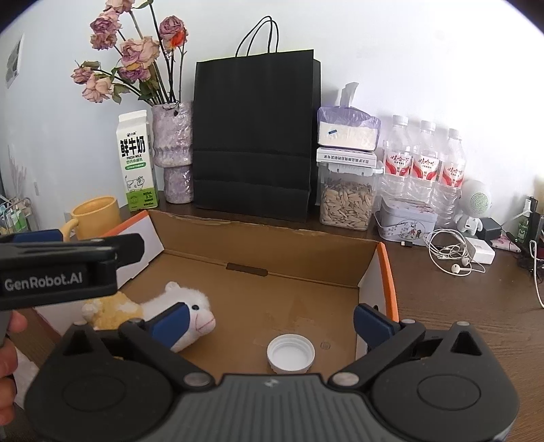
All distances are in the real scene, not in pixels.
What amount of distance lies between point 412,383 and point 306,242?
0.25m

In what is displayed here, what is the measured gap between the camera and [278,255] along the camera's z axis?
31.5 cm

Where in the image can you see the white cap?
(291, 354)

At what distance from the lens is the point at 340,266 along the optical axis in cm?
29.6

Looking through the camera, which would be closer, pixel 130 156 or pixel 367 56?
pixel 367 56

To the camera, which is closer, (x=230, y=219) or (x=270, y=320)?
(x=270, y=320)

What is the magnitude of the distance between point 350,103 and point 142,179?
0.46 metres

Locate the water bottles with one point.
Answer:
[423, 167]

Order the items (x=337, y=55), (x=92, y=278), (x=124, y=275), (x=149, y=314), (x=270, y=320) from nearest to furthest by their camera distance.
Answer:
1. (x=92, y=278)
2. (x=149, y=314)
3. (x=270, y=320)
4. (x=124, y=275)
5. (x=337, y=55)

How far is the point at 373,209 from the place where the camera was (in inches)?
17.65

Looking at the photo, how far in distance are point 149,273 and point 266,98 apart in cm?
35.4

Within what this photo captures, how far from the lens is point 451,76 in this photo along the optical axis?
0.34m

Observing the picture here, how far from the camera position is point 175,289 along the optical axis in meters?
0.23

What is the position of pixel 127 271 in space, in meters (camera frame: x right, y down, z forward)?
(-0.196, 0.035, 0.300)

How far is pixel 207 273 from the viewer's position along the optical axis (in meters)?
0.33

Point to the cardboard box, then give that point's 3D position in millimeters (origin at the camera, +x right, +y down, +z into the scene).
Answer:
[258,252], at (-18, 8, 321)

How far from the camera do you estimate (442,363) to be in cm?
5.4

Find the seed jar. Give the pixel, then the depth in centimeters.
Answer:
(347, 158), 37.2 centimeters

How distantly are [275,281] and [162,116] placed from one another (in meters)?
0.42

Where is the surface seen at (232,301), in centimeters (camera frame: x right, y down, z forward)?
(-4.7, 6.5, 28.6)

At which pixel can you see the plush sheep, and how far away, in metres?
(198,318), 0.205 metres

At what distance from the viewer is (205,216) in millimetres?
513
